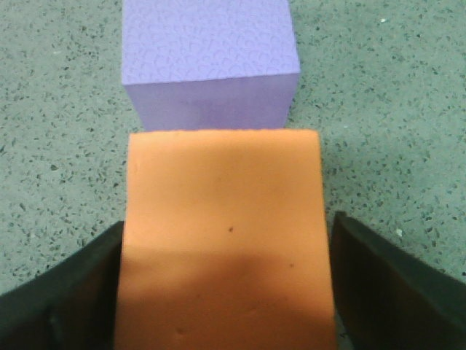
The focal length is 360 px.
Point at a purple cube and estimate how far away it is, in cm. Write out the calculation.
Position in the image: (209, 63)
Endpoints: (122, 65), (298, 65)
Span in pixels = 298 − 122 = 176 px
True span ≈ 6.0 cm
Depth = focal length × true span / span in pixels = 360 × 6.0 / 176 = 12.3 cm
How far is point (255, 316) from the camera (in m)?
0.094
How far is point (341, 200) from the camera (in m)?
0.165
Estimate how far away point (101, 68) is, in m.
0.192
